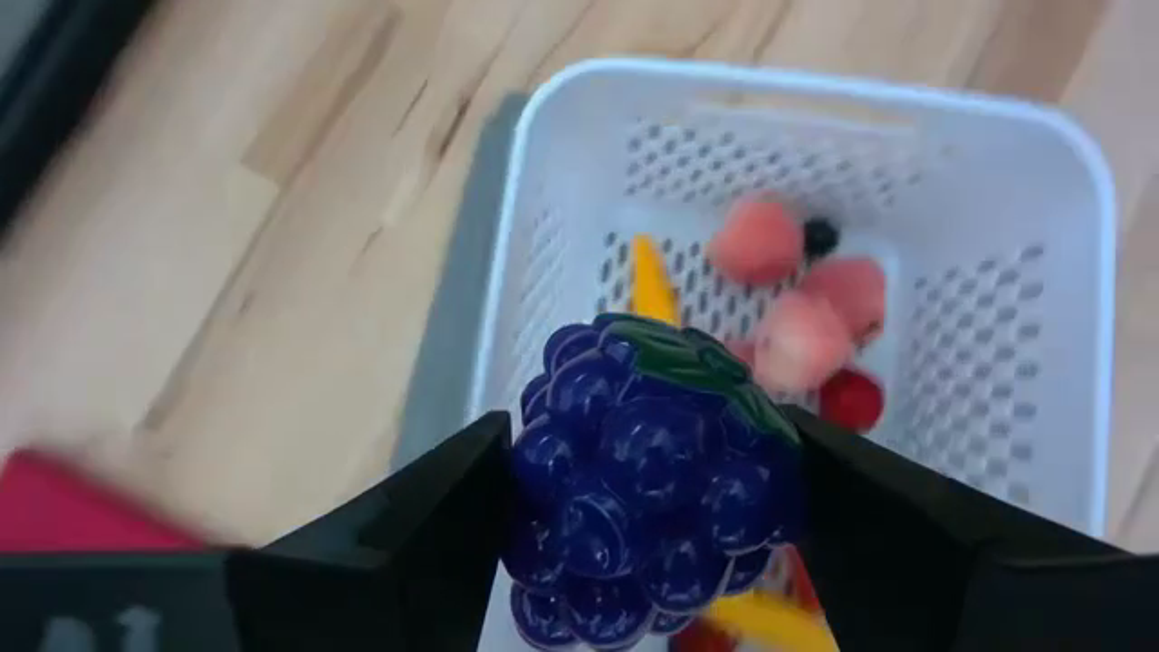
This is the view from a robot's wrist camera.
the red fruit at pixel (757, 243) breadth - 1 inch
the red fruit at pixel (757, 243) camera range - 8 inches
